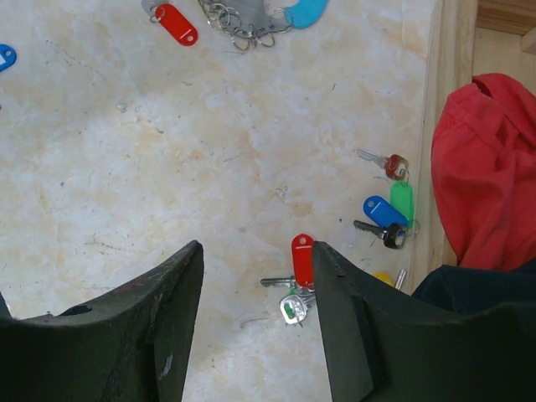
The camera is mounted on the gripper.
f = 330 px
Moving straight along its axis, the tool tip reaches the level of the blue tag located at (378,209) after 11 cm.
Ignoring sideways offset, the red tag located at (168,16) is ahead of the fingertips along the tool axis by 26 cm.
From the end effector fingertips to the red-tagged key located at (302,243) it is 16 cm.
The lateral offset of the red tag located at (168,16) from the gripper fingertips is 9 cm to the left.
